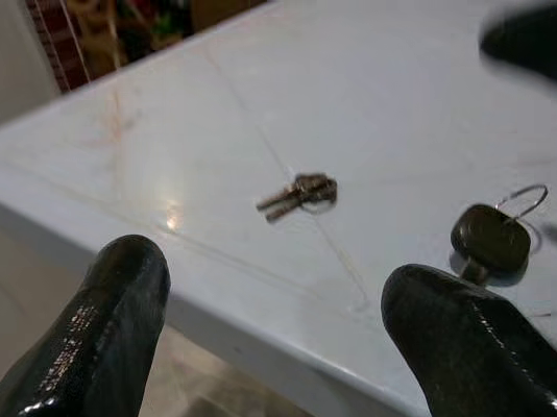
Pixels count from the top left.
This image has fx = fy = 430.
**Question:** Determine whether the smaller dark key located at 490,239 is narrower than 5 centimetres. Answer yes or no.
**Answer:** yes

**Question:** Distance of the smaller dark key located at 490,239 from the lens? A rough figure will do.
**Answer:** about 19 centimetres

